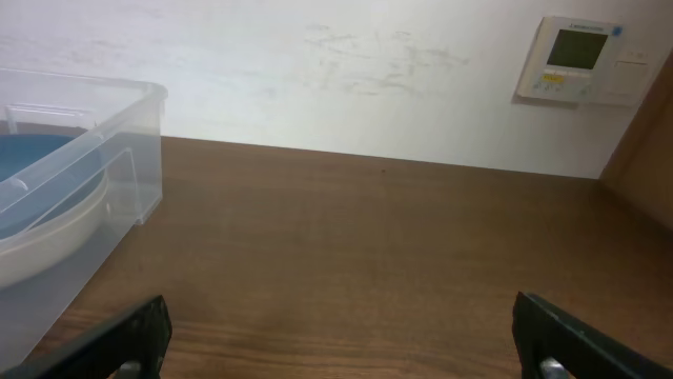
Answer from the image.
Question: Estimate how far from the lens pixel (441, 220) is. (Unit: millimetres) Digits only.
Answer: 465

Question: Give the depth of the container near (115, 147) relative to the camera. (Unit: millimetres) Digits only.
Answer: 301

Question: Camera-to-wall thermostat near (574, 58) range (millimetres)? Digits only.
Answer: 527

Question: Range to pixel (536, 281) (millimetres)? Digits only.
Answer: 378

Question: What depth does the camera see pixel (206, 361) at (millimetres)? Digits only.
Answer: 256

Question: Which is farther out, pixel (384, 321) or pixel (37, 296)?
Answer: pixel (384, 321)

